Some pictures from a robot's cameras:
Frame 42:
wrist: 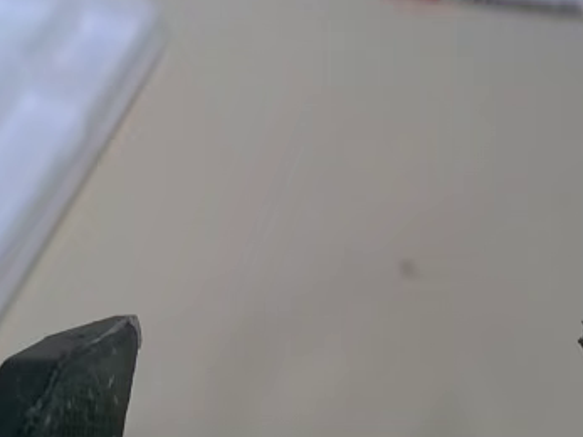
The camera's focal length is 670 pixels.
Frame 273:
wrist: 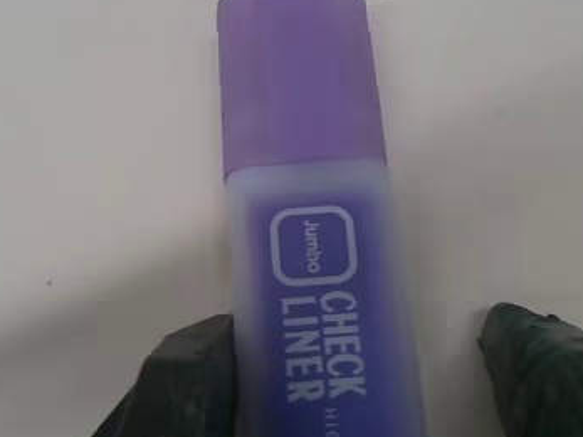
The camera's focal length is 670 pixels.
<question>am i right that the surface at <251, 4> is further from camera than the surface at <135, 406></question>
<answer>yep</answer>
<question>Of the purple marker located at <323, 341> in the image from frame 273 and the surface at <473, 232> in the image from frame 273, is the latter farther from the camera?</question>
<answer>yep</answer>
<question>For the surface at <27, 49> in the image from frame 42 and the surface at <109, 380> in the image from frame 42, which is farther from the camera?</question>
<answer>surface at <27, 49> in the image from frame 42</answer>
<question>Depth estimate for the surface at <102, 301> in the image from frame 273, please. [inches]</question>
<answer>4</answer>
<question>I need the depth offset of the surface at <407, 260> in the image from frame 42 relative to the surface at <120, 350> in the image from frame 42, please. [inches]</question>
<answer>5</answer>
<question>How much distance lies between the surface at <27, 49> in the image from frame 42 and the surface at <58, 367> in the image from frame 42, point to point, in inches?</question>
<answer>9</answer>
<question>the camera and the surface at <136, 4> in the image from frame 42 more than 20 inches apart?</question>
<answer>nope</answer>
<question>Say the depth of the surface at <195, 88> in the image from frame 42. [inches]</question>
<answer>10</answer>
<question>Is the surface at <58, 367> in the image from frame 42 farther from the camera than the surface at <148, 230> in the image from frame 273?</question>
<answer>nope</answer>
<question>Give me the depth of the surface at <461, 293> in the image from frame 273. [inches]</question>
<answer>4</answer>
